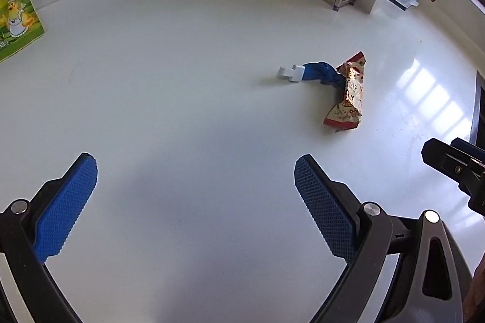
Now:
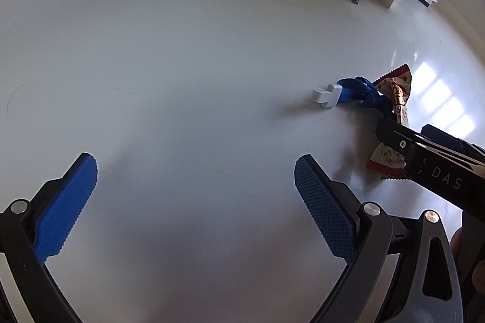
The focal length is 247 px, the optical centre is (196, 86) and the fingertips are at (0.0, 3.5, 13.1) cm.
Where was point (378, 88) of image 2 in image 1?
[338, 70]
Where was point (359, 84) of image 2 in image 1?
[321, 66]
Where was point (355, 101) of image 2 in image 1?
[318, 79]
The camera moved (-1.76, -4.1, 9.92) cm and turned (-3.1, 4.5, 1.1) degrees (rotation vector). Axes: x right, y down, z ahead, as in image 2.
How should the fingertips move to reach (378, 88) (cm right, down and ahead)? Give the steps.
Match in image 1: (338, 70)
Lens distortion: too large to triangulate
Depth by eye ≈ 19.8 cm
Right of the camera ≈ 18.2 cm
Down from the camera ≈ 0.2 cm
From the fingertips = (right, down, depth) − fingertips = (18.2, 0.2, 19.8) − (0.0, 3.5, 13.1) = (18.2, -3.3, 6.7) cm
If I closed now, would that point be between the fingertips? no
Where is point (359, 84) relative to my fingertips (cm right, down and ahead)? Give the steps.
Match in image 1: (321, 66)
Lens distortion: too large to triangulate
Depth by eye ≈ 19.3 cm
Right of the camera ≈ 15.1 cm
Down from the camera ≈ -0.2 cm
From the fingertips = (right, down, depth) − fingertips = (15.1, -0.2, 19.3) − (0.0, 3.5, 13.1) = (15.1, -3.7, 6.2) cm
If I closed now, would that point be between the fingertips? no
